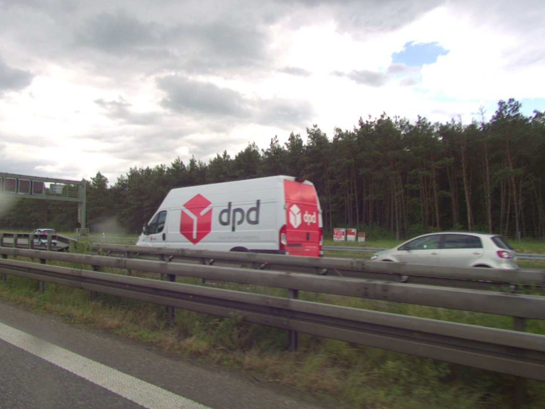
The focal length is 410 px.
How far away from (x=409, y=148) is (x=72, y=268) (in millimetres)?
42588

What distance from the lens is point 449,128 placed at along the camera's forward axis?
160 feet

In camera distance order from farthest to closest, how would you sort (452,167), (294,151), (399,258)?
(294,151), (452,167), (399,258)

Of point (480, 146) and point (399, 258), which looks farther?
point (480, 146)

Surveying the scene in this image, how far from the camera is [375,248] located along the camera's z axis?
8694mm

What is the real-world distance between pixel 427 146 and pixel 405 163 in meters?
2.67

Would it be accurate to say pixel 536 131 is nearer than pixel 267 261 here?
No

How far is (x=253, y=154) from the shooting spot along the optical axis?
60.3 meters

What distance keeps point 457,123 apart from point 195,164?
39628 mm

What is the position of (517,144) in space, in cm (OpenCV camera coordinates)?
(2496, -593, 4629)

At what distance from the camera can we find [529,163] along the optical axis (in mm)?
50607

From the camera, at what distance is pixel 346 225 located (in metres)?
9.07

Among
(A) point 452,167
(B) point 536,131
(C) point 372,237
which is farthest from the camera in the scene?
(A) point 452,167

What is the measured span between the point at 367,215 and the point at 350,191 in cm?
64

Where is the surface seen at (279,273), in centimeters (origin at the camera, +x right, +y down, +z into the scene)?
(12, 126, 779)

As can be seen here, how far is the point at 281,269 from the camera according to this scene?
25.2ft

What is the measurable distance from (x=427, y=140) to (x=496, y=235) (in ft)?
119

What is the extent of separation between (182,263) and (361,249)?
3881 mm

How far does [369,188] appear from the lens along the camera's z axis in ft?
29.3

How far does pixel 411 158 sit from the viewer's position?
4708 cm

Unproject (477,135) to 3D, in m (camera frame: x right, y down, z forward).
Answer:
(22.02, -7.22, 48.41)

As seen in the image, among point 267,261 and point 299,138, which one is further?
point 299,138

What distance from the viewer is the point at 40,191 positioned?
5293 centimetres
